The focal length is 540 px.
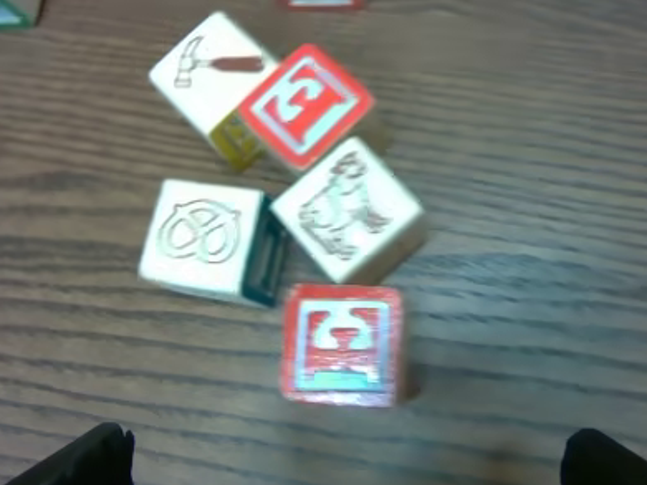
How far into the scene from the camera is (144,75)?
0.672 ft

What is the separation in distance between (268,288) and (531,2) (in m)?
0.13

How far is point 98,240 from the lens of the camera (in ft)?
0.62

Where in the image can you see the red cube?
[341,348]

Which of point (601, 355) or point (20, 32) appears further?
point (20, 32)

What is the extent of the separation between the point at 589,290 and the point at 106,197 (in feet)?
0.53

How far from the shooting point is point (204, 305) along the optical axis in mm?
176

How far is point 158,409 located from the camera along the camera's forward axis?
0.17m

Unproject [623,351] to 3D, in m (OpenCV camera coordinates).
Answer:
(0.085, 0.031, 0.145)

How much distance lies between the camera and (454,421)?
150 millimetres

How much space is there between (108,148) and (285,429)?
0.12 metres

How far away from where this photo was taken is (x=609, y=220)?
0.15 m

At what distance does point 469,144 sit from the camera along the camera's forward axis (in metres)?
0.17

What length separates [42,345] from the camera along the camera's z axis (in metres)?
0.18

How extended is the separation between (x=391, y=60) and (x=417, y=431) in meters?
0.12

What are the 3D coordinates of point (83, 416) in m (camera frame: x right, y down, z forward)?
(-0.076, 0.056, 0.175)

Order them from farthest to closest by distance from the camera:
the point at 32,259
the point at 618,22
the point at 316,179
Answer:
the point at 32,259
the point at 618,22
the point at 316,179

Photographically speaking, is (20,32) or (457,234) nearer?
(457,234)
